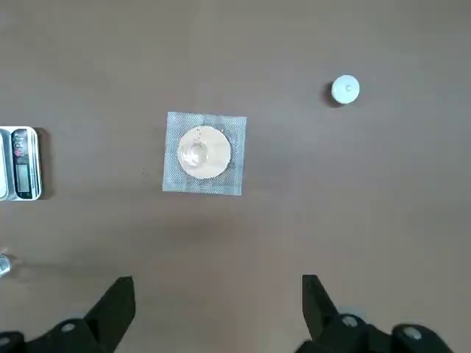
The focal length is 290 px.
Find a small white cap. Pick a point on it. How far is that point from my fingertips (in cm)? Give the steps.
Where the fingertips would meet: pixel (220, 277), depth ≈ 15.6 cm
Small white cap: pixel (346, 87), depth ≈ 52.9 cm
Ahead = object depth - fingertip depth = 52.9 - 15.6 = 37.3 cm
Right of the fingertips ≈ 21.3 cm
Down from the fingertips ≈ -22.2 cm
Distance = √(ahead² + right² + down²) = √(37.3² + 21.3² + (-22.2)²) = 48.4 cm
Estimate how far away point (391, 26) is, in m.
0.55
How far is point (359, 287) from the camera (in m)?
0.59
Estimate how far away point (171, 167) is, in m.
0.45
